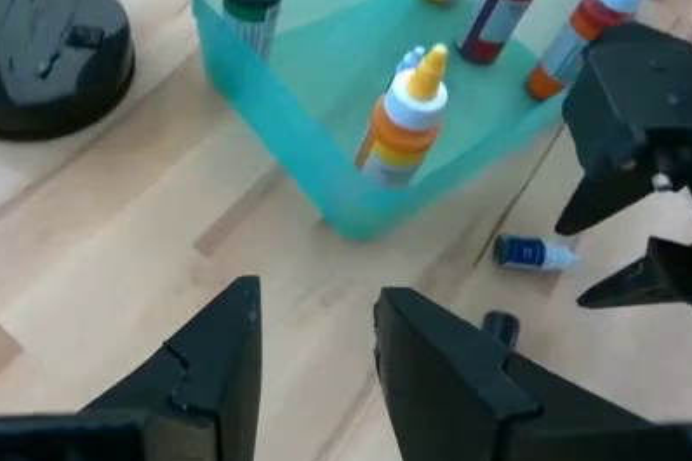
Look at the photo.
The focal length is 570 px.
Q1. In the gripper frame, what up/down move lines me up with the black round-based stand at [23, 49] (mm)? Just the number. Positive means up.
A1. 29

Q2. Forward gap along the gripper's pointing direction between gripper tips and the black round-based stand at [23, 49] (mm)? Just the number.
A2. 249

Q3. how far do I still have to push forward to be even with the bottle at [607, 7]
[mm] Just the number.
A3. 264

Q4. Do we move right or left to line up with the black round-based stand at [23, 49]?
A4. left

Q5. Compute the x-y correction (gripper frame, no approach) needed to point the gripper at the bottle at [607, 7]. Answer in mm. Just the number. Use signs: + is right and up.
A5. 191, 53

